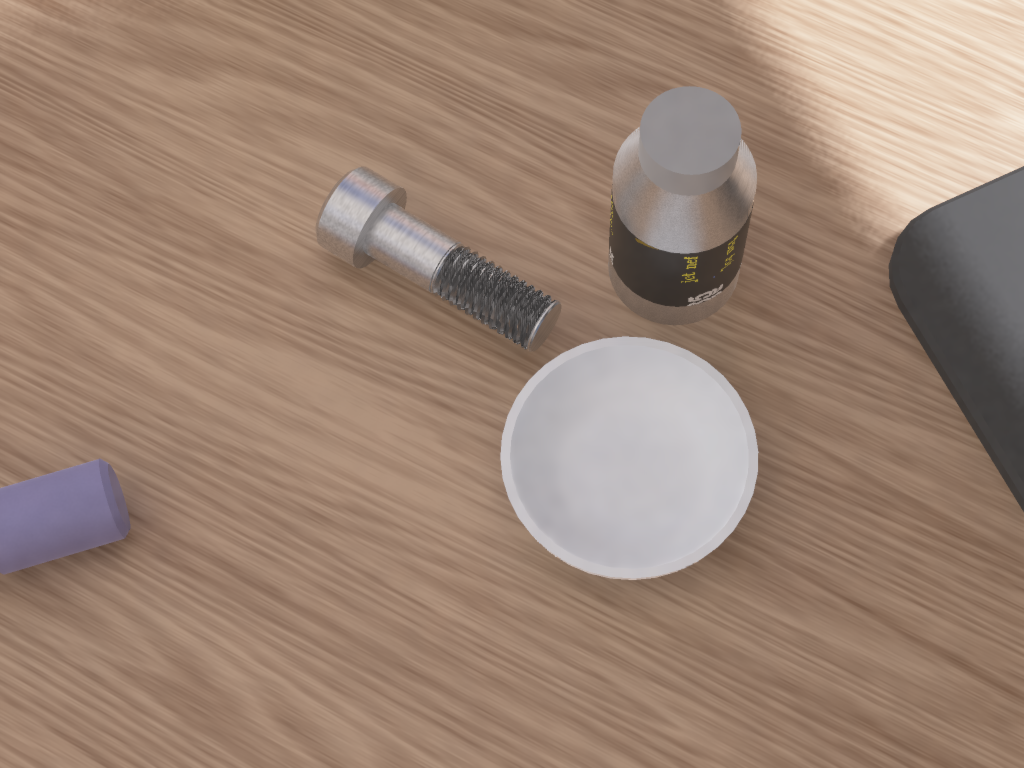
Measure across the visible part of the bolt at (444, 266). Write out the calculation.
Real size ≈ 8.6 cm
Endpoints: (327, 196), (551, 330)
Apparent size = sqrt((551 - 327)^2 + (330 - 196)^2) = 261 px
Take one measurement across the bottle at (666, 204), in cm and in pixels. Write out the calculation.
Real size ≈ 4.3 cm
Endpoints: (611, 200), (751, 211)
Apparent size = sqrt((751 - 611)^2 + (211 - 200)^2) = 140 px
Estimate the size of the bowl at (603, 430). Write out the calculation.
Real size ≈ 8.0 cm
Endpoints: (541, 368), (717, 545)
Apparent size = sqrt((717 - 541)^2 + (545 - 368)^2) = 250 px
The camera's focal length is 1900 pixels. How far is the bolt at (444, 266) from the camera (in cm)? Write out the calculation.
Depth = focal length * real size / apparent size = 1900 * 8.6 / 261 = 62.6 cm
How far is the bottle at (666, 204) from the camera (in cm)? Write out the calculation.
Depth = focal length * real size / apparent size = 1900 * 4.3 / 140 = 58.4 cm
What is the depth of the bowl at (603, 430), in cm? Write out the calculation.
Depth = focal length * real size / apparent size = 1900 * 8.0 / 250 = 60.8 cm
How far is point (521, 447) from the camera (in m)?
0.607
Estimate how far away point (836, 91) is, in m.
0.670
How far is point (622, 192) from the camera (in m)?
0.582
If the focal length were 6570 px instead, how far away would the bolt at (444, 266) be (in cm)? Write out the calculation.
Depth = focal length * real size / apparent size = 6570 * 8.6 / 261 = 216.5 cm
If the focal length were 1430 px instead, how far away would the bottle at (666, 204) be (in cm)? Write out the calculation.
Depth = focal length * real size / apparent size = 1430 * 4.3 / 140 = 43.9 cm
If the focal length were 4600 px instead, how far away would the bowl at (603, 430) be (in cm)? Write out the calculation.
Depth = focal length * real size / apparent size = 4600 * 8.0 / 250 = 147.2 cm
